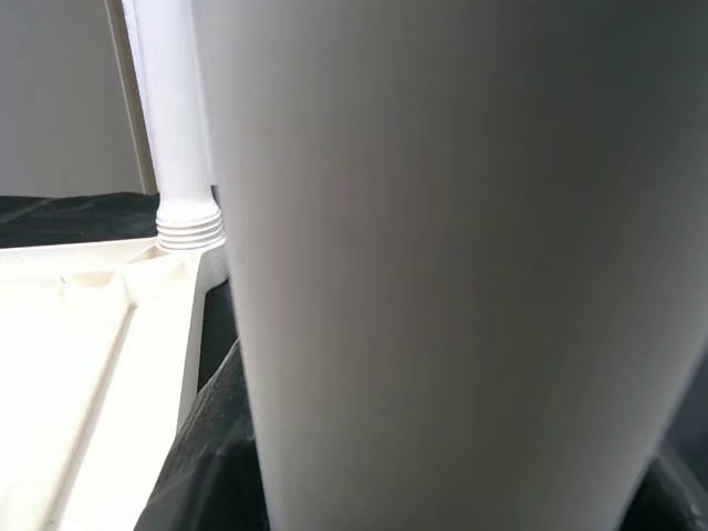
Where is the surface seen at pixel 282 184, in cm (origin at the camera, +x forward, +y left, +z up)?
(4.9, 0.8, 0.8)

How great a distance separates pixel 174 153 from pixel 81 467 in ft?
0.718

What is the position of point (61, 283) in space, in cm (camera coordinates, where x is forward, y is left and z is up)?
(28.6, 18.8, -1.5)

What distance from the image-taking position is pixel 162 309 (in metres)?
0.269

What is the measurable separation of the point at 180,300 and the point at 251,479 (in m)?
0.232

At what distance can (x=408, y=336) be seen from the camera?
0.052 m

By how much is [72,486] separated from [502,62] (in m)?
0.204

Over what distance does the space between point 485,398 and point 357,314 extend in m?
0.019

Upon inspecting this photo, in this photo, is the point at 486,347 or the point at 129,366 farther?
the point at 129,366

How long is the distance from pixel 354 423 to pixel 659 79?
51 millimetres

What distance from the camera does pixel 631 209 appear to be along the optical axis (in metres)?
0.046

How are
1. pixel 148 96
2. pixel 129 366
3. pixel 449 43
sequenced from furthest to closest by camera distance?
pixel 148 96, pixel 129 366, pixel 449 43

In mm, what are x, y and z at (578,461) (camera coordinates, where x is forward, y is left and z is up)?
(60, -30, -27)

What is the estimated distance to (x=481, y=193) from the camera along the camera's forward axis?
4.5 centimetres

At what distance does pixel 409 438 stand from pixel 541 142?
0.040m

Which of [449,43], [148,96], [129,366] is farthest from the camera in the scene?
[148,96]

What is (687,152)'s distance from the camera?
0.145ft

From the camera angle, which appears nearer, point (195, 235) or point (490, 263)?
point (490, 263)

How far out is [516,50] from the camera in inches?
1.59

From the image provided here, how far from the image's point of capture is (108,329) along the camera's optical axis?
254mm

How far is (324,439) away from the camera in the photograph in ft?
0.201

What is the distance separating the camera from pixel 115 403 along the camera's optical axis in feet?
0.674
